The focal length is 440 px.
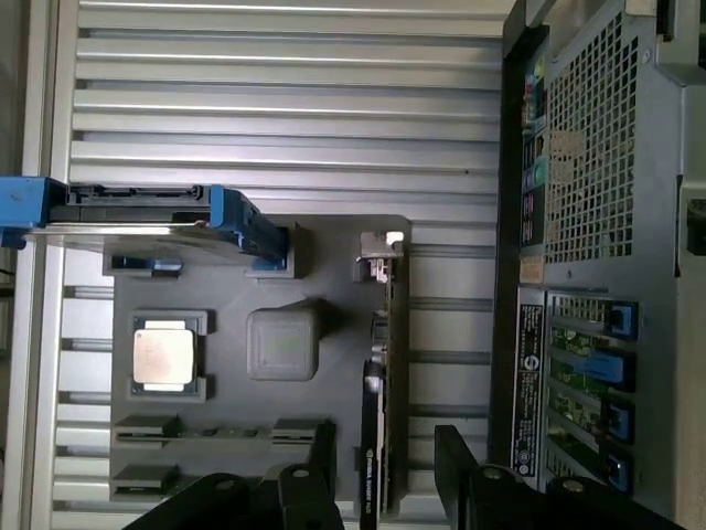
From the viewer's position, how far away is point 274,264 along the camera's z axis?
28.3 centimetres

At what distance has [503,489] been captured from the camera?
94 mm

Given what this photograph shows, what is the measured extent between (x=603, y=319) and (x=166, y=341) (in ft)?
0.87

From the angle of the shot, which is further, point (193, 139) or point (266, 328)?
point (193, 139)

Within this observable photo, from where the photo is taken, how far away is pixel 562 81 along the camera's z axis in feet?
0.81

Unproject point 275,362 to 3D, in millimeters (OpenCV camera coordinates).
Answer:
(-31, 37, 173)

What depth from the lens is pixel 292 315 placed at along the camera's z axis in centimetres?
17.5

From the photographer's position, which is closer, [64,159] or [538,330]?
[538,330]

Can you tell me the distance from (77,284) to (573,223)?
0.34 metres

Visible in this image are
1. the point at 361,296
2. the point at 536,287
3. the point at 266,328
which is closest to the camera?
the point at 266,328

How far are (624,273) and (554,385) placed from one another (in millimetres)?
121

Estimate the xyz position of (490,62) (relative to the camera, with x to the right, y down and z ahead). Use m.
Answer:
(0.103, -0.155, 0.321)

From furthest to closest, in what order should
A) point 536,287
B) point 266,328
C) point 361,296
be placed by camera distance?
point 361,296 → point 536,287 → point 266,328

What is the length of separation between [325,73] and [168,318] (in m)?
0.21

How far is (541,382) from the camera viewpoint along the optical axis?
0.29 metres

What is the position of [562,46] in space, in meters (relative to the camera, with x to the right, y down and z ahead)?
(0.123, -0.131, 0.251)

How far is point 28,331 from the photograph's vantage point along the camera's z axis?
1.043 feet

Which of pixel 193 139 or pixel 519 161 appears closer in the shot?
pixel 519 161

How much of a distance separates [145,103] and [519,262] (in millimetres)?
300

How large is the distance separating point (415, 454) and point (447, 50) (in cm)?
29.9

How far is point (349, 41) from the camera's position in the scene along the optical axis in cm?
32.5

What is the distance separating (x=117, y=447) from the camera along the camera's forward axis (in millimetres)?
286

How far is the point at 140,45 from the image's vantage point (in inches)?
12.99
